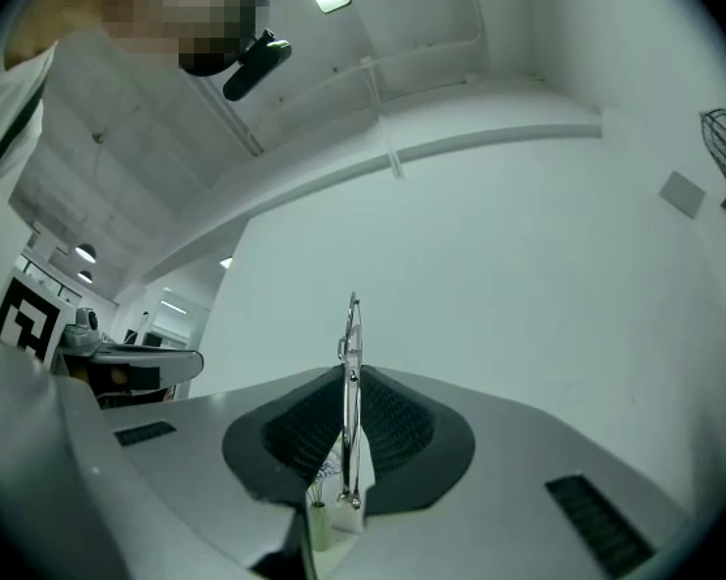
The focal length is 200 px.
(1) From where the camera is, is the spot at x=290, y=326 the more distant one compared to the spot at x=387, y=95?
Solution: No
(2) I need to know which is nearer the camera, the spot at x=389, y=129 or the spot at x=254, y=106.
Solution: The spot at x=389, y=129
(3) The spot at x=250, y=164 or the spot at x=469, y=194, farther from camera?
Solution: The spot at x=250, y=164
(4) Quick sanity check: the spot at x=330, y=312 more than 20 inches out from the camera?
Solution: Yes
